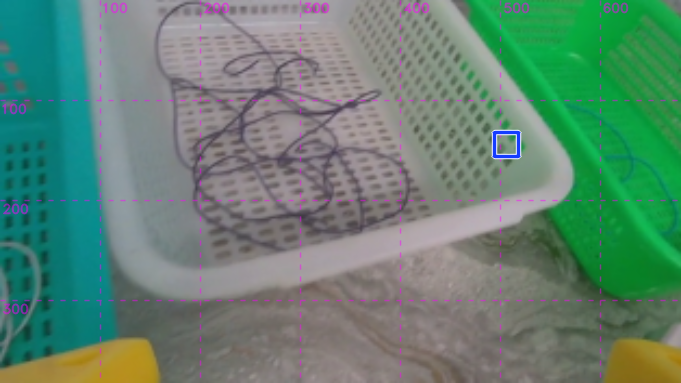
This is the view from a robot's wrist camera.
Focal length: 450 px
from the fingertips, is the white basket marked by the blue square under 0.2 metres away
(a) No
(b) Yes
(a) No
